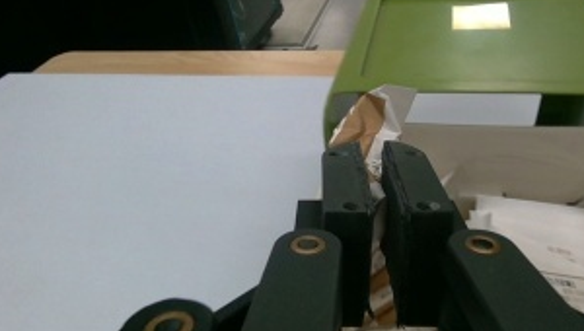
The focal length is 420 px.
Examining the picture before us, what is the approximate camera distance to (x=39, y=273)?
32.6 cm

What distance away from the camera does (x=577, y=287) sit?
0.485 feet

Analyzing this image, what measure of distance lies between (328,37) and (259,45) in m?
0.33

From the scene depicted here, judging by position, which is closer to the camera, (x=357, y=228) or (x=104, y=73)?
(x=357, y=228)

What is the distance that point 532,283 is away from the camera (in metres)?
0.06

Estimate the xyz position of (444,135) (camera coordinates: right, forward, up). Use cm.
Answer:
(6.8, 18.2, 1.3)

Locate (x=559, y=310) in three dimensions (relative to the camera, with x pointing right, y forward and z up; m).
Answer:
(0.036, 0.053, -0.019)

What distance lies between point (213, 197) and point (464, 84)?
229 mm

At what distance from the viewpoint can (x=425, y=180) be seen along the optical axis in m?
0.09

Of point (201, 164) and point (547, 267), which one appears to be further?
point (201, 164)

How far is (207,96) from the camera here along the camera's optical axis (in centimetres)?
46.6

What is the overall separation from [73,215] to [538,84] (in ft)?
1.16

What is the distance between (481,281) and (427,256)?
16 mm

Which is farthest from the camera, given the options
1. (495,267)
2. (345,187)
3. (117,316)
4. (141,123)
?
(141,123)

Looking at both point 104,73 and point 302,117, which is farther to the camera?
point 104,73

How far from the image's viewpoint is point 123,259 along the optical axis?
1.044 ft

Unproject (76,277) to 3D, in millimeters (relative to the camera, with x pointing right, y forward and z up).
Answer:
(-150, 316, -79)

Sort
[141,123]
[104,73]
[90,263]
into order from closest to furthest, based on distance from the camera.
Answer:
[90,263] < [141,123] < [104,73]

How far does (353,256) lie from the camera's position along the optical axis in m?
0.08

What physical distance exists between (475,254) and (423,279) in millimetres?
14

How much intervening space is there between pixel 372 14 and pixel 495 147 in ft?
0.35

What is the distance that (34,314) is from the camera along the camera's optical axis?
11.81 inches

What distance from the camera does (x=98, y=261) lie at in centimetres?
32.3
